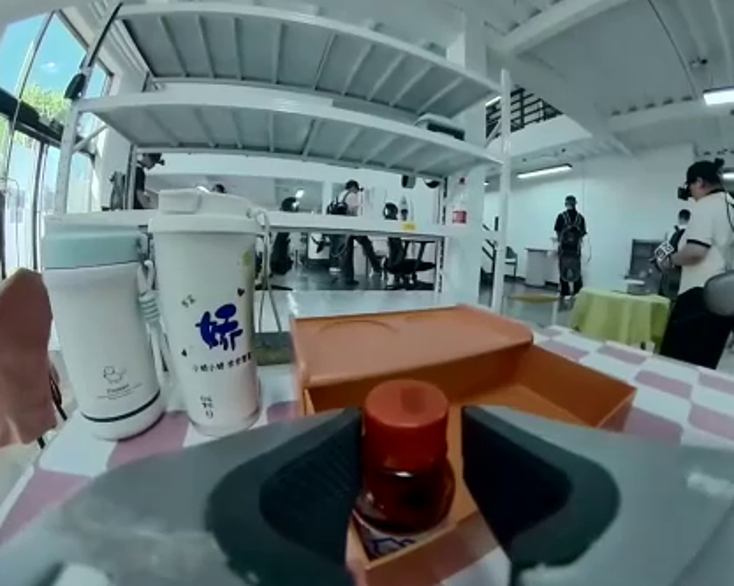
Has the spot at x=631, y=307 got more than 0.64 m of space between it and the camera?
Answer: yes
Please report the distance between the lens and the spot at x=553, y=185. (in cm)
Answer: 381.7 cm.
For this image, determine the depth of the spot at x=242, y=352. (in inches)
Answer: About 7.9 in.
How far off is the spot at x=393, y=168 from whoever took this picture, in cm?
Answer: 156.5 cm from the camera.
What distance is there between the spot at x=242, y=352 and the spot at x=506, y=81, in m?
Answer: Approximately 1.726 m.
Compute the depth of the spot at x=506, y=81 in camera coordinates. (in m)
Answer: Estimated at 1.087 m.
